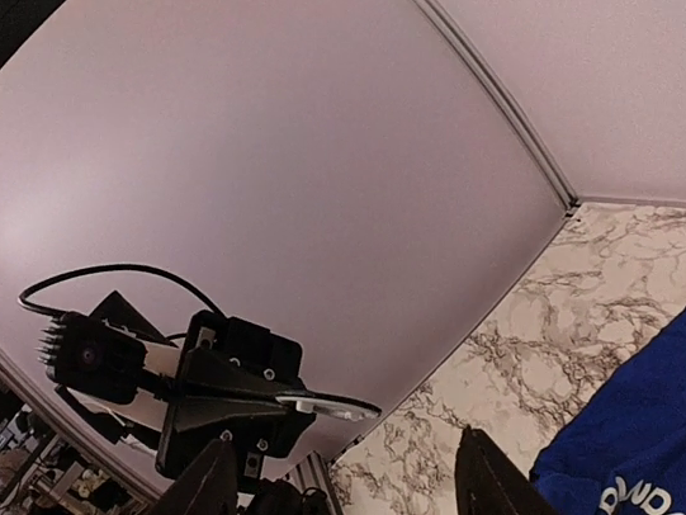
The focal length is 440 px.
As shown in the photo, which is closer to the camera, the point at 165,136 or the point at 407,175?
the point at 165,136

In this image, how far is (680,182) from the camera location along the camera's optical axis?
0.543 m

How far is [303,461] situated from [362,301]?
0.338 metres

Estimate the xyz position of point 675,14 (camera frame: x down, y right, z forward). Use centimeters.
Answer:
(-28.2, 39.7, 35.8)

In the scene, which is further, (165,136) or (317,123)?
(317,123)

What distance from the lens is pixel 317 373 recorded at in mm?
772

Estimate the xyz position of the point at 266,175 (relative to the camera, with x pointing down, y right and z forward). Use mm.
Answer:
(-135, -126, 709)

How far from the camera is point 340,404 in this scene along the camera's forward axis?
0.553ft

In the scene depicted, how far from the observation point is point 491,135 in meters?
0.799

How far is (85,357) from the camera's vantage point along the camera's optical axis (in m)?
0.179

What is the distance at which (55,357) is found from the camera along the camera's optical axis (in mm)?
166

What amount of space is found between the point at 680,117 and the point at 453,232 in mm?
453

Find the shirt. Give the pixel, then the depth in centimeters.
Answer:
(677, 431), 31.1 centimeters

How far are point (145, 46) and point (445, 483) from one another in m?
0.817

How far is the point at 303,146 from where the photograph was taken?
28.23 inches

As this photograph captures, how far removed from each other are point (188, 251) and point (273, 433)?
20.99 inches

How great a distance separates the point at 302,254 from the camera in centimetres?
73.9

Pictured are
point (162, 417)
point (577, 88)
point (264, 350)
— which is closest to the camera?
point (162, 417)

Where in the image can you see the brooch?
(329, 409)
